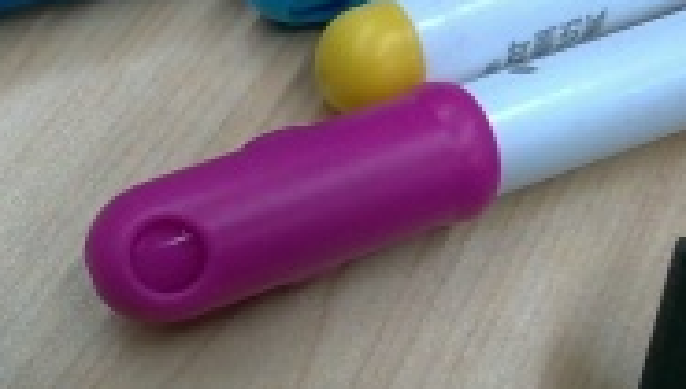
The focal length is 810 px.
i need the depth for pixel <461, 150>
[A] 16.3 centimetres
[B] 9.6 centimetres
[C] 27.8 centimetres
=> B
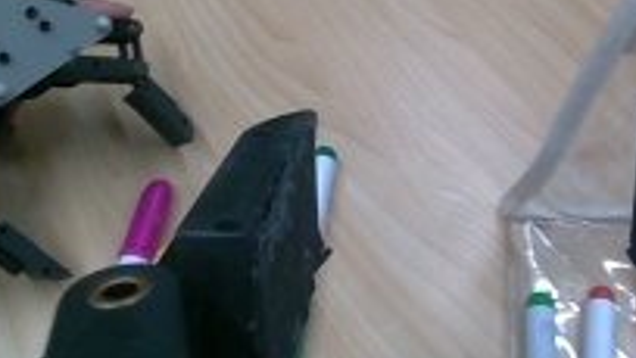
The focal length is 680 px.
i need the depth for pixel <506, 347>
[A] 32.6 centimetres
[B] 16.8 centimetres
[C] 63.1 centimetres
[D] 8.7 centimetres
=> A
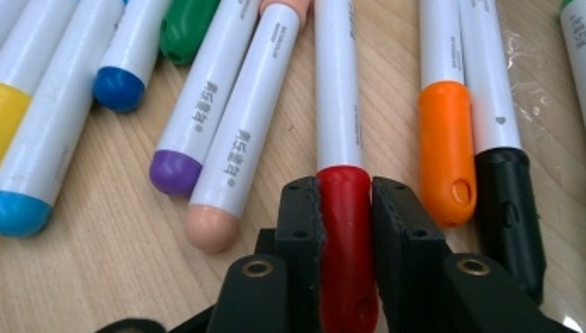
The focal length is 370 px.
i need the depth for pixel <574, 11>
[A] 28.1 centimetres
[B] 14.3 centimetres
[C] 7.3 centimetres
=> B
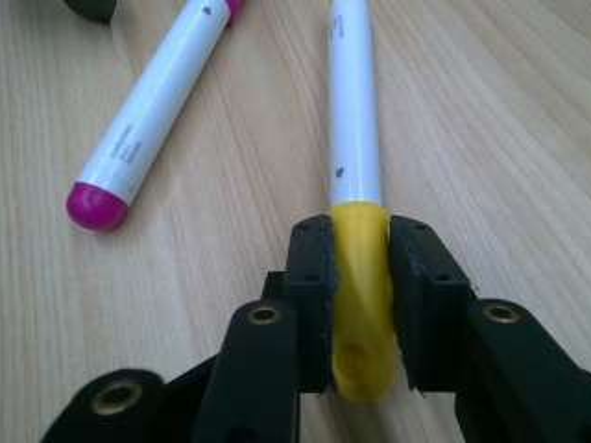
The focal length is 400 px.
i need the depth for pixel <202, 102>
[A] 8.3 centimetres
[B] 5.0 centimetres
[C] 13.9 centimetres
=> C
